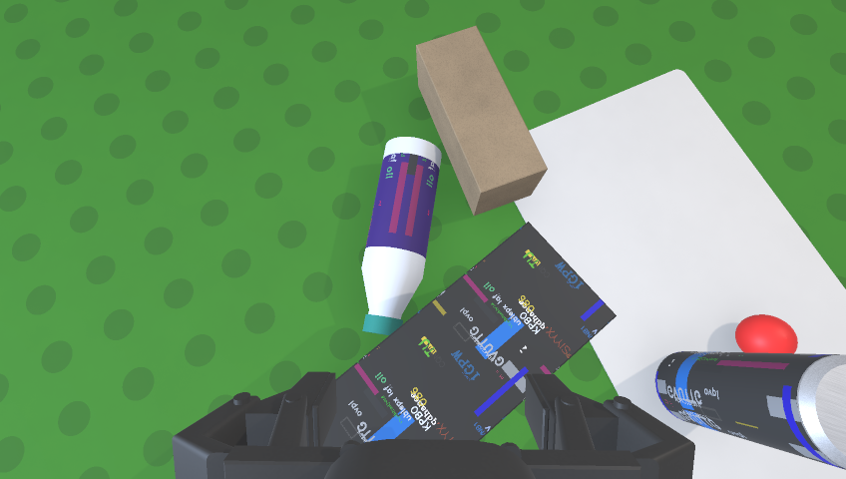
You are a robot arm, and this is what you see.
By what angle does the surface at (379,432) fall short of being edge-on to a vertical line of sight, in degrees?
90 degrees
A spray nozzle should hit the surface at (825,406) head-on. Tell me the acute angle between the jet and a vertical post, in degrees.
0 degrees
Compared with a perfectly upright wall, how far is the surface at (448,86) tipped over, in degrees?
90 degrees
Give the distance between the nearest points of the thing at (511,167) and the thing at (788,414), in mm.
171mm
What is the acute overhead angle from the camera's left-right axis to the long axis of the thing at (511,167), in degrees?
70 degrees
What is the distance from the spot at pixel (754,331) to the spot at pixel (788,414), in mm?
124mm
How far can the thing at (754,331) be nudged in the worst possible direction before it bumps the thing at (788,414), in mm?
21mm
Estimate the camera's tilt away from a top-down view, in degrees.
15 degrees
